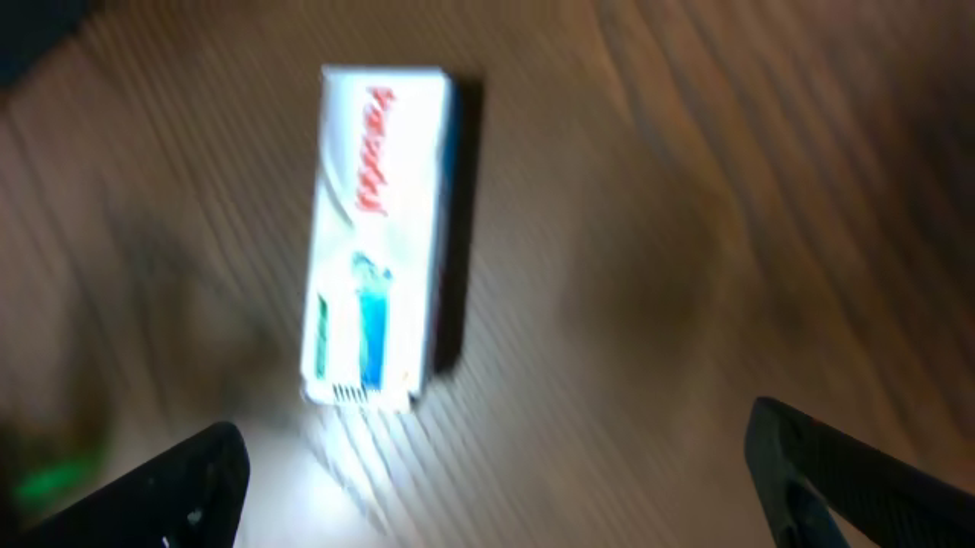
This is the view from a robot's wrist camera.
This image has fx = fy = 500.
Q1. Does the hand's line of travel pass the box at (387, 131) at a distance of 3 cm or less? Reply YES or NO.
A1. NO

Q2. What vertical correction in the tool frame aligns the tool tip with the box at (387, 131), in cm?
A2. up by 4.3

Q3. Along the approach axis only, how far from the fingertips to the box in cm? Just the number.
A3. 11.5

